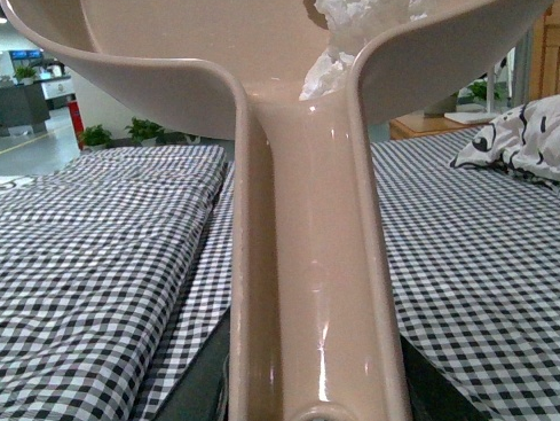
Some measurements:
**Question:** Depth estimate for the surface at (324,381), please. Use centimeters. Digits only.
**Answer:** 8.2

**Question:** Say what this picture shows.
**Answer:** The picture shows a close-up of a beige dustpan in front of black-and-white checkered bedding in an indoor space.

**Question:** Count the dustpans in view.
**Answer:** There is one dustpan.

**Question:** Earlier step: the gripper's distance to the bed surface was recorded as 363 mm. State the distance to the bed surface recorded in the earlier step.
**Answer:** The recorded distance was 363 mm.

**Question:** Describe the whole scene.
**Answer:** A glossy pinkish-beige dustpan with some crumpled translucent material in it fills the foreground. Behind it are surfaces covered in black-and-white checkered fabric, with a patterned black-and-white cloth item on the right. Green plants and furniture can be seen in the background.

